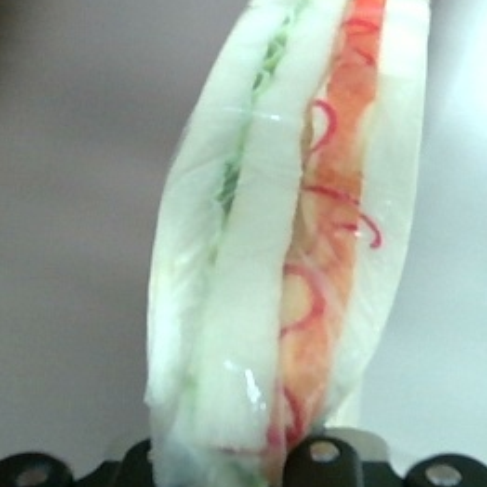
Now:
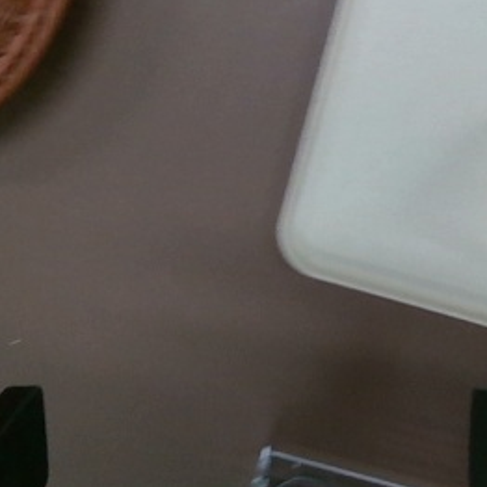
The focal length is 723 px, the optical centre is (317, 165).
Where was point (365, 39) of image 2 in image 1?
[443, 116]
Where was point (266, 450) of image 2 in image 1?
out of view
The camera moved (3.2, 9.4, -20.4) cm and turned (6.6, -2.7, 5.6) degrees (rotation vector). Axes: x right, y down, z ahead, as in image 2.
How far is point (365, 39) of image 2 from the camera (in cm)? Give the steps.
Same point in image 1: (443, 116)
Lens distortion: small
Corrected for the turn = (443, 116) rotated by (-6.6, 2.7, -5.6) degrees = (477, 185)
Disparity in y = 185 - 39 = 146 px
Pixels from centre = 185 - 165 = 20 px
Depth = (focal length * move down - pixels from centre * move ahead) / disparity = (723 * 9.4 - 20 * (-20.4)) / 146 = (6796.2 - (-408)) / 146 = 7204.2 / 146 = 49.3 cm
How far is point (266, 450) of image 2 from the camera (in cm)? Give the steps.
Same point in image 1: out of view, so can't triangulate
Depth ≈ 53.7 cm
